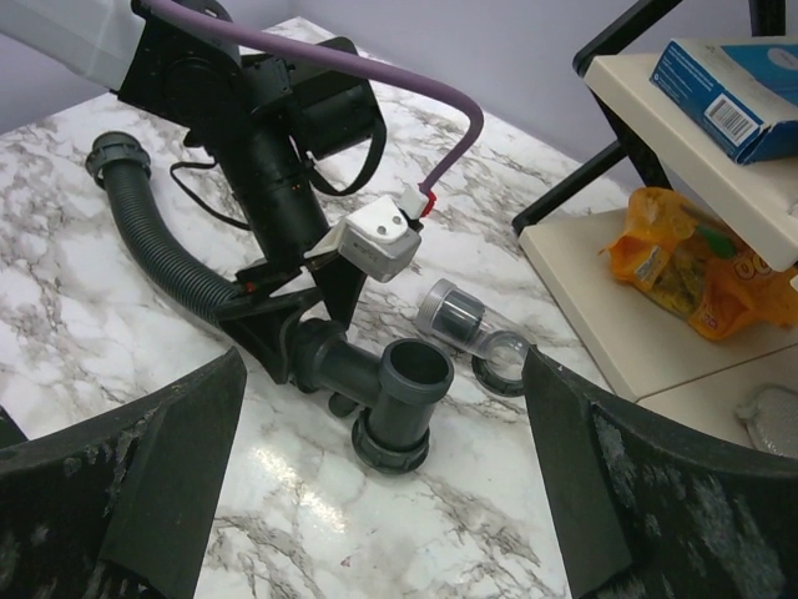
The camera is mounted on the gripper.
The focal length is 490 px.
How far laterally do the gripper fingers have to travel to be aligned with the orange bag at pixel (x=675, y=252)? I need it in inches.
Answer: It's 11.2 in to the right.
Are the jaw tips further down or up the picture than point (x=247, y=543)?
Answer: In the picture, the jaw tips appear further up.
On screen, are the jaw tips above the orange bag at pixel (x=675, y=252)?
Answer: No.
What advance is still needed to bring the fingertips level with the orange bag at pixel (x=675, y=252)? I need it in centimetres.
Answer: Approx. 27.2 cm.
